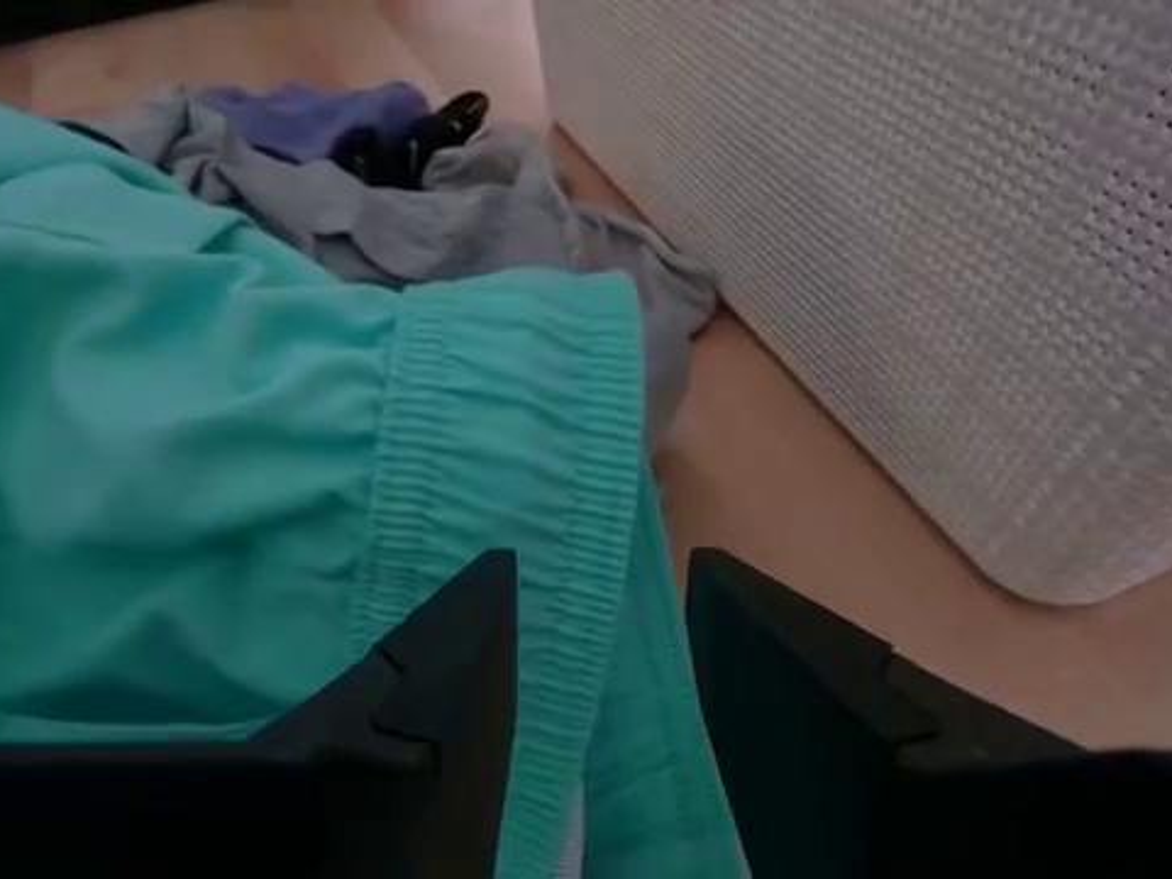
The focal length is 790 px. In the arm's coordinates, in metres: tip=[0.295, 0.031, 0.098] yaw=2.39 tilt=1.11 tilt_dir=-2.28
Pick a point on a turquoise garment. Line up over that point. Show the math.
Turquoise garment: at (133, 455)
Where the gripper would land: (612, 813)
Offset right in the picture ~ -0.084 m
Offset up in the picture ~ 0.037 m
Picture right, in the arm's axes = (cos(yaw), sin(yaw)) = (cos(2.39), sin(2.39)) = (-0.731, 0.683)
Picture up, in the arm's axes = (-sin(yaw), cos(yaw)) = (-0.683, -0.731)
Move = offset right * picture right + offset up * picture up = -0.084 * (-0.731, 0.683) + 0.037 * (-0.683, -0.731) = (0.036, -0.084) m
New position = tip + move = (0.295, 0.031) + (0.036, -0.084) = (0.331, -0.053) m
Length of the move = sqrt(0.036**2 + (-0.084)**2) = 0.091 m
Lined up already (within 0.02 m)? 0.091 >= 0.02, so no
